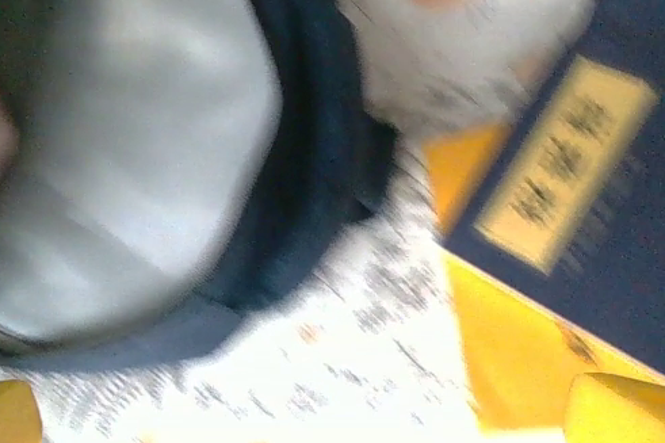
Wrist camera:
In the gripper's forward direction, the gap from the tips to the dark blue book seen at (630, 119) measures 14.8 cm.
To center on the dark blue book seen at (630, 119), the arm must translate right.
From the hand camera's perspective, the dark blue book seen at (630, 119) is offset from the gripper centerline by 0.8 cm up.
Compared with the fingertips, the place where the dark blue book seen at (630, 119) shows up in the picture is higher.
